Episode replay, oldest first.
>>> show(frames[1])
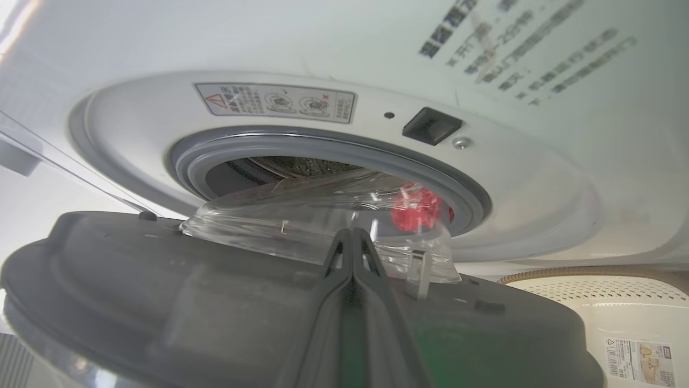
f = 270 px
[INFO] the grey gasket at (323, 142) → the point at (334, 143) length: 0.7 cm
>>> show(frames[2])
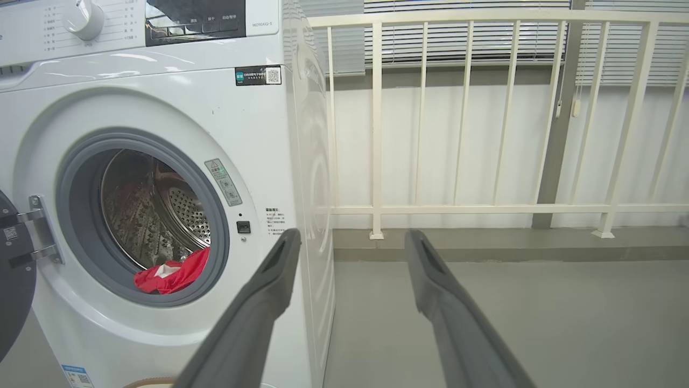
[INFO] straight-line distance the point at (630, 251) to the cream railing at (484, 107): 82.9 cm
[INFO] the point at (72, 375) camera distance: 53.4 cm
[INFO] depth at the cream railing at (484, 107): 117.0 cm
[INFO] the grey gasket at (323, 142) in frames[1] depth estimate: 16.1 cm
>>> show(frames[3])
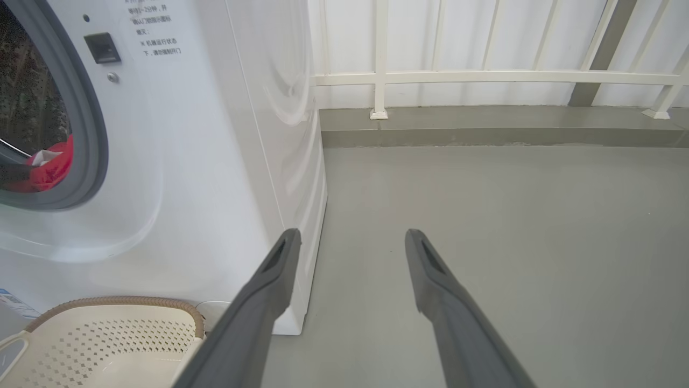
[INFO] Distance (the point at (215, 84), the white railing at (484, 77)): 93.3 cm
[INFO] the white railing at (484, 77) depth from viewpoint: 86.9 cm
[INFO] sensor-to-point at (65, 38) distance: 18.9 cm
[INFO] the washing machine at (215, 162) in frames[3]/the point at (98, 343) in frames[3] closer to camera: The washing machine at (215, 162) in frames[3]
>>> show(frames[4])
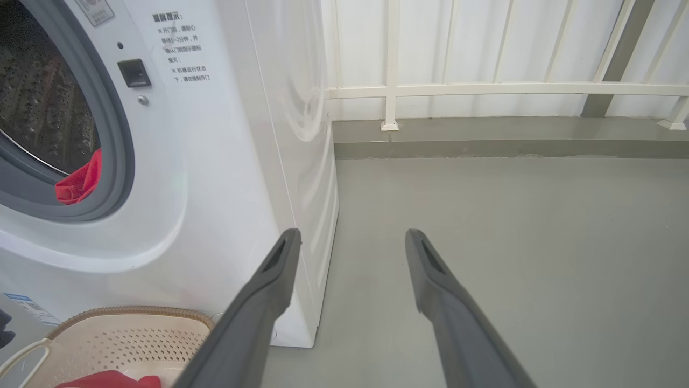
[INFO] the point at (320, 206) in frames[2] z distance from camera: 59.8 cm
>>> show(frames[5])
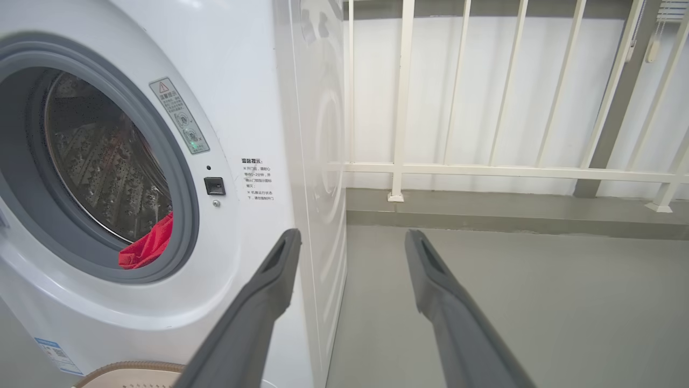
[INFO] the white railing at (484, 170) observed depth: 98.5 cm
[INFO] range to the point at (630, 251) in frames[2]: 100.5 cm
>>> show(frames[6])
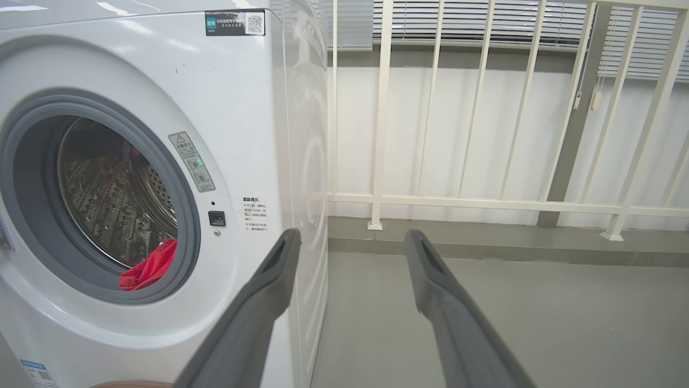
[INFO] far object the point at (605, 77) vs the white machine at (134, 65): The point at (605, 77)
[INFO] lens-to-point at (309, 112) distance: 44.7 cm
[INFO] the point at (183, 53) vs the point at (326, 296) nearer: The point at (183, 53)
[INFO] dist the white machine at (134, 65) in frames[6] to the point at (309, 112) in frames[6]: 23.9 cm
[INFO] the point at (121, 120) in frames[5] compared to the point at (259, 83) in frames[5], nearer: The point at (259, 83) in frames[5]
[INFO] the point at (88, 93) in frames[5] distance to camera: 46.8 cm
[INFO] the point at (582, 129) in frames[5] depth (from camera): 102.7 cm
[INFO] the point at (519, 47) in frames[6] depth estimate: 99.5 cm
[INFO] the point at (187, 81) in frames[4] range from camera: 19.0 cm
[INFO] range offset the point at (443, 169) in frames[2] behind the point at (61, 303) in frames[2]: 75.3 cm
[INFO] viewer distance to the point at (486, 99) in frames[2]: 116.1 cm
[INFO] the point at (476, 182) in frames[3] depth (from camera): 75.1 cm
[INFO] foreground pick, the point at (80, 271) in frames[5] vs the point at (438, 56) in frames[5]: The point at (80, 271) in frames[5]
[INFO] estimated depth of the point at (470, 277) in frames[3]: 51.6 cm
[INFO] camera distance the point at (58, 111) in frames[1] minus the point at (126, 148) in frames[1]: -7.7 cm
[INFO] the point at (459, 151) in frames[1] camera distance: 14.2 cm
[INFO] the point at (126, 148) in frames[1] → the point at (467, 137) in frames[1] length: 26.5 cm
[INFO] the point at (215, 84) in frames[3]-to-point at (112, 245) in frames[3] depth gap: 13.5 cm
